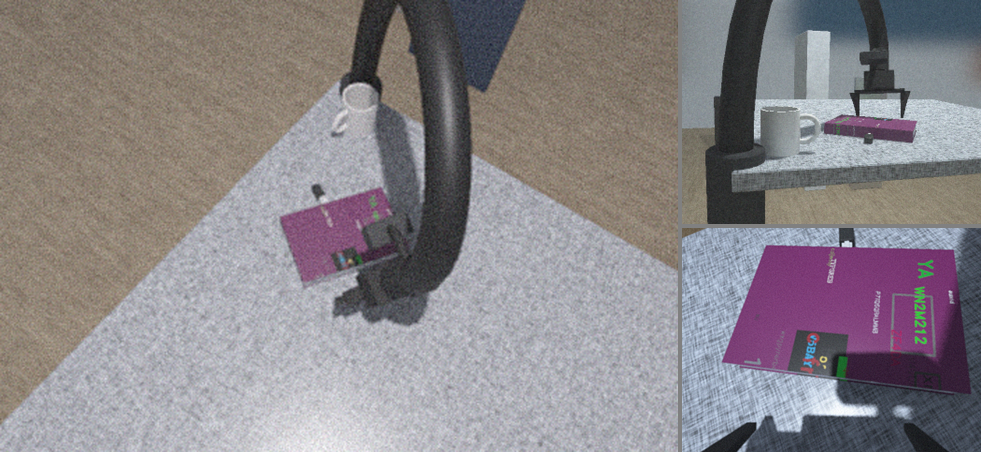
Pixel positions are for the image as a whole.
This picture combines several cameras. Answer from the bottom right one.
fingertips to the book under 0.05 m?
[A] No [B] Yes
A

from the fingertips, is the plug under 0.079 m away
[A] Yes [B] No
B

